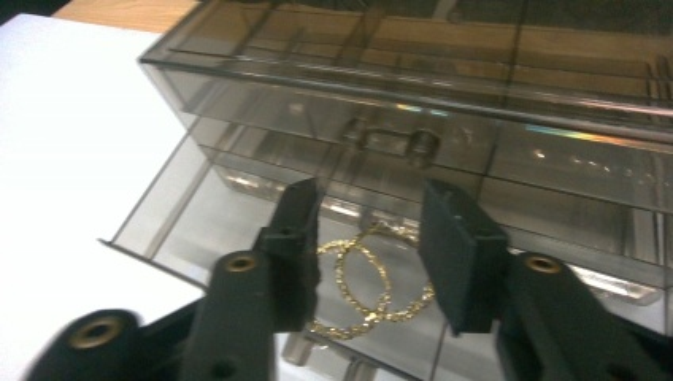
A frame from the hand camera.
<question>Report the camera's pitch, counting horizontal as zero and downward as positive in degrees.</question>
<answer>roughly 55 degrees</answer>
